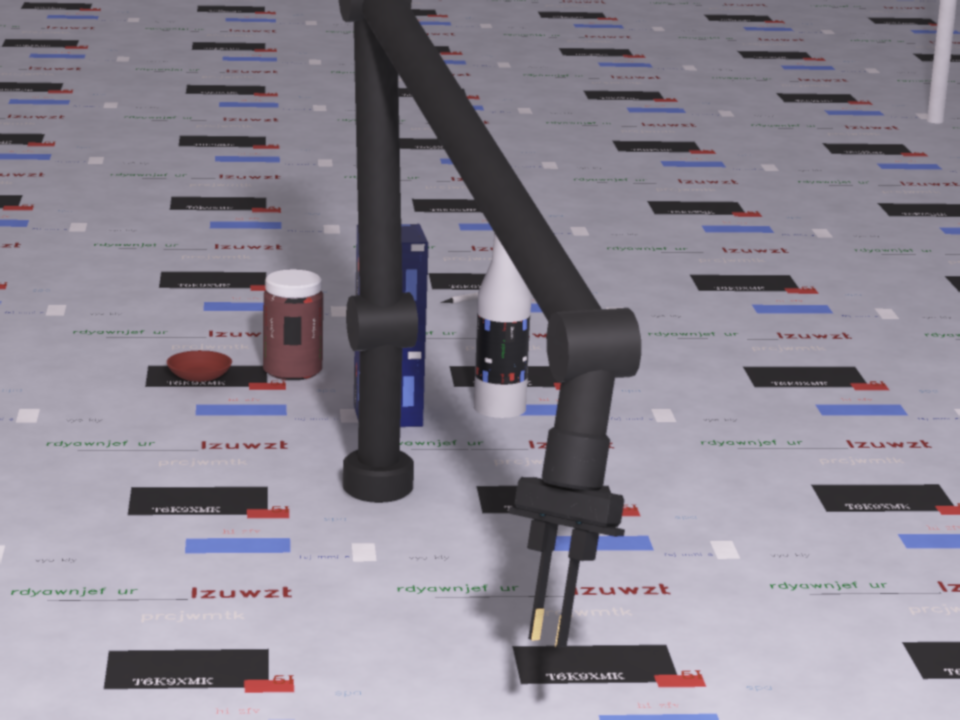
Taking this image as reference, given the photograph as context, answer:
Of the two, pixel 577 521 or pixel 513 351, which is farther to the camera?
pixel 513 351

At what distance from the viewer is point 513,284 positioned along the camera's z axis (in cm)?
245.0

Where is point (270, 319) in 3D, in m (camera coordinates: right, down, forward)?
(-0.243, -0.047, 2.560)

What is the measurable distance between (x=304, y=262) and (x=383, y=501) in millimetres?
806

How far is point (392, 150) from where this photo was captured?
2182mm

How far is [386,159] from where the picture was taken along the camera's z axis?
2179mm

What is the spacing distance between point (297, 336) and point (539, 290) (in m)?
0.800

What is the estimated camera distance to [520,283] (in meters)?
2.455

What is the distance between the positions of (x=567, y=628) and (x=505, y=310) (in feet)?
2.425

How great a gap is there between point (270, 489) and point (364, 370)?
0.167 m

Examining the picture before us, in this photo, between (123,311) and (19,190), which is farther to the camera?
(19,190)

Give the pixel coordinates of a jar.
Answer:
[293, 325]

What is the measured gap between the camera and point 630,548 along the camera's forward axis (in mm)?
2182

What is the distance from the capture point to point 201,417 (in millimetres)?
2464

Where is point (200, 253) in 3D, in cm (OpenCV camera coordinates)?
(-38.4, -14.6, 302.6)

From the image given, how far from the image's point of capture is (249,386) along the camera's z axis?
2.560 metres

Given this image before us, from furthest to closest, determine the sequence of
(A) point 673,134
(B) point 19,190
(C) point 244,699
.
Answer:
(A) point 673,134 > (B) point 19,190 > (C) point 244,699

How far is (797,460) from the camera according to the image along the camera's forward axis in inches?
94.90
